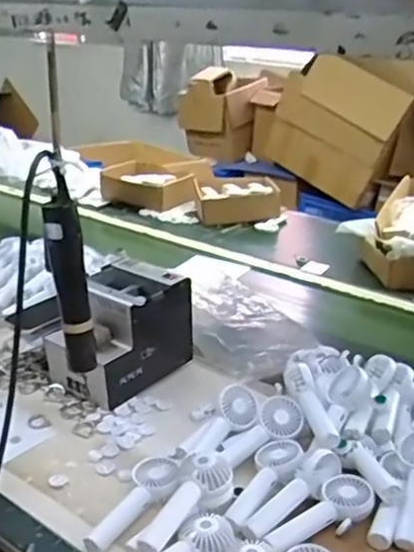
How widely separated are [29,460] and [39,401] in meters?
0.13

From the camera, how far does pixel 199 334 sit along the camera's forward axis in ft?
3.19

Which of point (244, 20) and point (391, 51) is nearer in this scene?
point (391, 51)

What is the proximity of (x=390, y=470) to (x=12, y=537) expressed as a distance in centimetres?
43.5

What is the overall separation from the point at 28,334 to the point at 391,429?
0.52 m

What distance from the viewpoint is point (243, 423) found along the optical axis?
0.77 m

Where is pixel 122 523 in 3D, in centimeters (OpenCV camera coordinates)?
(-9.0, 26.0, 62.6)

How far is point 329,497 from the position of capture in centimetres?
65.9

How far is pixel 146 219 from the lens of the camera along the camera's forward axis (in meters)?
1.68

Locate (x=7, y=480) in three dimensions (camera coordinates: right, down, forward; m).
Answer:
(-0.234, 0.238, 0.705)

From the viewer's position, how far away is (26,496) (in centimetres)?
68.9

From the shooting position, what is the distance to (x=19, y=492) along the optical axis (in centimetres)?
69.3

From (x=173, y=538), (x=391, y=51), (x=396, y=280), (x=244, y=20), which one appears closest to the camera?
(x=173, y=538)

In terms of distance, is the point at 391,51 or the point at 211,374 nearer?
the point at 391,51

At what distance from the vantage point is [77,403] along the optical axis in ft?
2.83

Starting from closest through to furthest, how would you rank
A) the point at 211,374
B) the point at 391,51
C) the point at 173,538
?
the point at 173,538 < the point at 391,51 < the point at 211,374

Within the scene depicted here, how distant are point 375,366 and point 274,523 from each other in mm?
267

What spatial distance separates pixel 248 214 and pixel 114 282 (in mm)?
762

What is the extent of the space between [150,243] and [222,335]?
0.64 metres

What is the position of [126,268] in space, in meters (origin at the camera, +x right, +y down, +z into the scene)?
(-0.118, -0.007, 0.941)

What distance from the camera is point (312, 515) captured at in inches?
25.24

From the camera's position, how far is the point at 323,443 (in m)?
0.71
